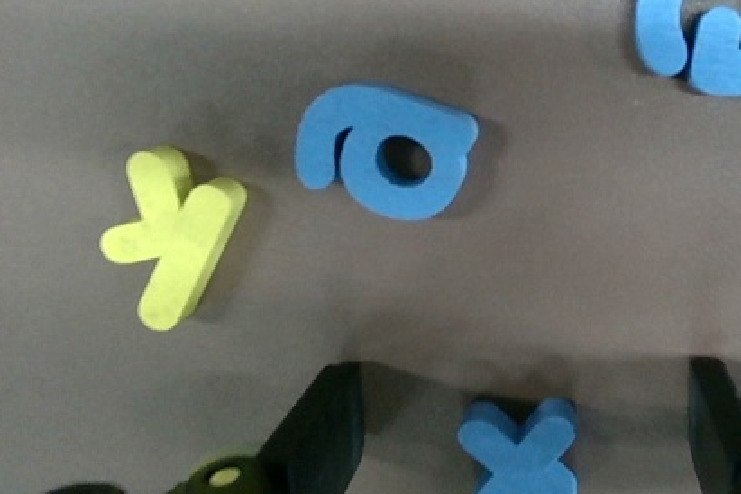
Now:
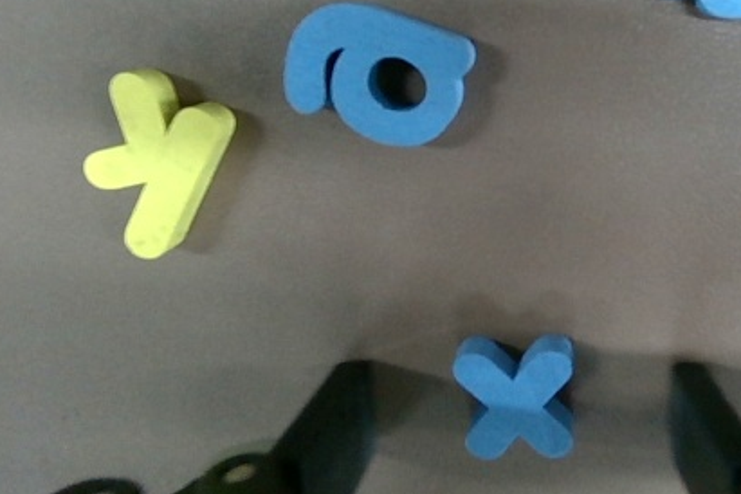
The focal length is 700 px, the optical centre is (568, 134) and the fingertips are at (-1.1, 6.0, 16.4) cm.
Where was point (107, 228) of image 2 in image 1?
[121, 299]
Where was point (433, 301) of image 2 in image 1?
[438, 366]
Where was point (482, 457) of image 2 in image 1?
out of view
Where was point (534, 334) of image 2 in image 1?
[537, 398]
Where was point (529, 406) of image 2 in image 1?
[533, 470]
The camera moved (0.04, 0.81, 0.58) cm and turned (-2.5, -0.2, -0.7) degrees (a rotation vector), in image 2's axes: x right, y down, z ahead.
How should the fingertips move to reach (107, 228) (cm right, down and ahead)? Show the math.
In image 1: (121, 299)
Lens distortion: small
Corrected for the turn = (121, 299) rotated by (2.5, 0.2, 0.7) degrees = (127, 261)
Disparity in y = 261 - 228 = 33 px
Pixels from centre = 261 - 134 = 127 px
Depth = (focal length · move down - pixels from centre · move ahead) / disparity = (700 · 0.81 - 127 · 0.58) / 33 = (567 - 73.66) / 33 = 493.34 / 33 = 14.9 cm
Right of the camera = (x - centre x) · depth / focal length = (107 - 568) · 14.9 / 700 = -9.8 cm
Down from the camera = (y - centre y) · depth / focal length = (228 - 134) · 14.9 / 700 = 2.0 cm
Offset = (right, down, depth) - fingertips = (-9.8, 2.0, 14.9) - (-1.1, 6.0, 16.4) = (-8.7, -4.0, -1.5) cm
If I closed now, would that point be between the fingertips? no
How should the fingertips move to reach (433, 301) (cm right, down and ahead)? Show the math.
In image 1: (438, 366)
Lens distortion: small
Corrected for the turn = (438, 366) rotated by (2.5, 0.2, 0.7) degrees = (440, 331)
Disparity in y = 331 - 301 = 30 px
Pixels from centre = 331 - 134 = 197 px
Depth = (focal length · move down - pixels from centre · move ahead) / disparity = (700 · 0.81 - 197 · 0.58) / 30 = (567 - 114.26) / 30 = 452.74 / 30 = 15.1 cm
Right of the camera = (x - centre x) · depth / focal length = (433 - 568) · 15.1 / 700 = -2.9 cm
Down from the camera = (y - centre y) · depth / focal length = (301 - 134) · 15.1 / 700 = 3.6 cm
Offset = (right, down, depth) - fingertips = (-2.9, 3.6, 15.1) - (-1.1, 6.0, 16.4) = (-1.8, -2.4, -1.3) cm
If I closed now, would that point be between the fingertips? no
